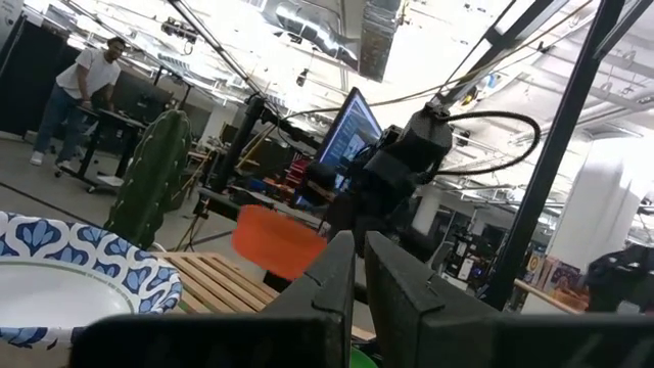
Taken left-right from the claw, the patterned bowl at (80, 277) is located 22 cm to the left.
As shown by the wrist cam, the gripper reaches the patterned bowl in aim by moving down.
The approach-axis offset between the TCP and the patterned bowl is 13 cm.
